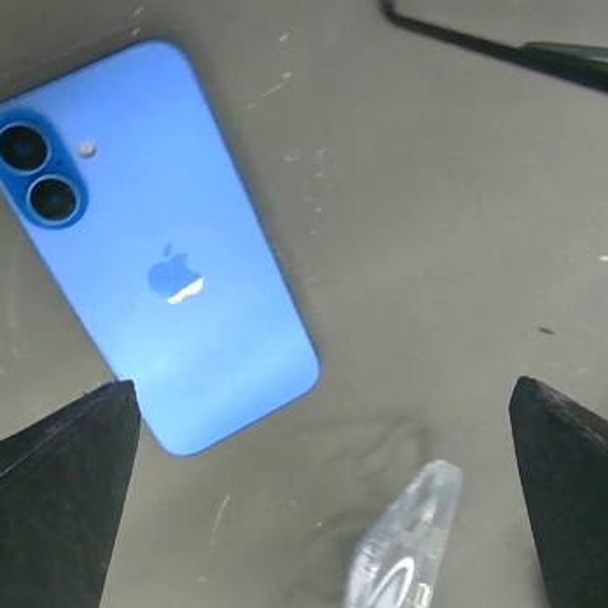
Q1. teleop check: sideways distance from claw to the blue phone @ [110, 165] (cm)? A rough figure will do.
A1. Left 7 centimetres.

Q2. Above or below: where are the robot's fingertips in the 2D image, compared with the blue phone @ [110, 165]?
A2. Below.

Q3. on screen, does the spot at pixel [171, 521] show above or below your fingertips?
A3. Below.

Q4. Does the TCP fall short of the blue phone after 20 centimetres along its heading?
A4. No.

